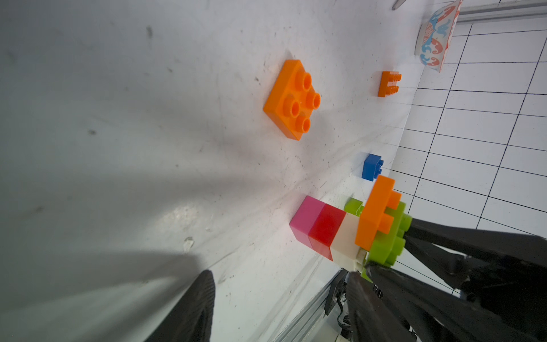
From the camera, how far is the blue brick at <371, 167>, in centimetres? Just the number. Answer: 31.7
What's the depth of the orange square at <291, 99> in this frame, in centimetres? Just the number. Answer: 10.1
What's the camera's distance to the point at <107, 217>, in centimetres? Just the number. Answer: 6.2
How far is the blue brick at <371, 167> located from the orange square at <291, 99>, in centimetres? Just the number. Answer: 25.9
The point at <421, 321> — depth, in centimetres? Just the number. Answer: 12.2
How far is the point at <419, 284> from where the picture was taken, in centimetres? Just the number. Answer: 10.9
